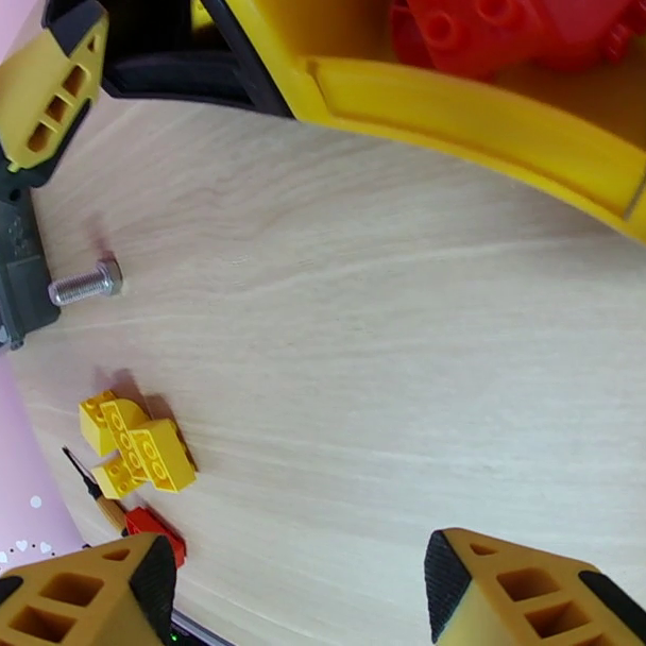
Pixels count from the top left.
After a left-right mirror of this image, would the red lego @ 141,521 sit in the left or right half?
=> right
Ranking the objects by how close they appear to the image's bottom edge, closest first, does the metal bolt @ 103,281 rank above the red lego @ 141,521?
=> no
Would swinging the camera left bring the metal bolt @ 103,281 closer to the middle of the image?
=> yes
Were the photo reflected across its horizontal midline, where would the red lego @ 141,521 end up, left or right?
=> left
